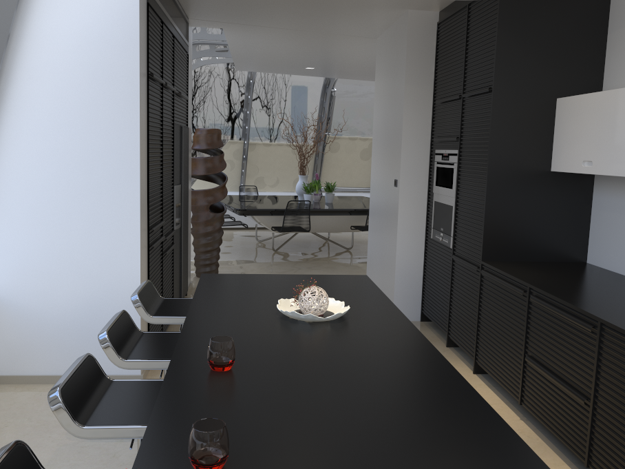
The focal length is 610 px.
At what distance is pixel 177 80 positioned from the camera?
220 inches

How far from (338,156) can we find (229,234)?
299 cm

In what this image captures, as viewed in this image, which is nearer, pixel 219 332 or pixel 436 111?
pixel 219 332

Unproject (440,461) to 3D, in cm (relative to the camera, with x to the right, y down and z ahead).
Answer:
(32, 56, 151)

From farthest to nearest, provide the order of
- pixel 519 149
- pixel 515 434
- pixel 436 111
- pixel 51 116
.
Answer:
pixel 436 111, pixel 519 149, pixel 51 116, pixel 515 434

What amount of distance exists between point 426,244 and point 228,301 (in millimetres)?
3157

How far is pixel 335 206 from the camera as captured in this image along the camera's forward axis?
9367 mm

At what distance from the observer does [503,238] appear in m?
4.40

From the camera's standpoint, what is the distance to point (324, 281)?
3.56 meters

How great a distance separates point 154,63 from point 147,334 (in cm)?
236

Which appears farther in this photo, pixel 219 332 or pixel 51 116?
pixel 51 116

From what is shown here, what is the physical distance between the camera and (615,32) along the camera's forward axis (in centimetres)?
418

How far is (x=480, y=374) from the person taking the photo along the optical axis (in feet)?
14.9

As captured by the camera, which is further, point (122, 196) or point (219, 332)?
point (122, 196)

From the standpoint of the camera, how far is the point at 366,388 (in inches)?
77.5

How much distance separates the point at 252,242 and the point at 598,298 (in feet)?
25.3

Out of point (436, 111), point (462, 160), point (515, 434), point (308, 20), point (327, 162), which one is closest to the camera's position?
point (515, 434)

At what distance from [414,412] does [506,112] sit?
3.04 meters

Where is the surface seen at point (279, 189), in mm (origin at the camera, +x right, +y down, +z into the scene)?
(-680, -932, 12721)

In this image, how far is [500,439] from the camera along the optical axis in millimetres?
1636

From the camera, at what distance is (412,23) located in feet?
18.1

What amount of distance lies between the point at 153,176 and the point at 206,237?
9.98 feet

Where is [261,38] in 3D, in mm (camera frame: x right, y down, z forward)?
(-601, -2325, 7254)
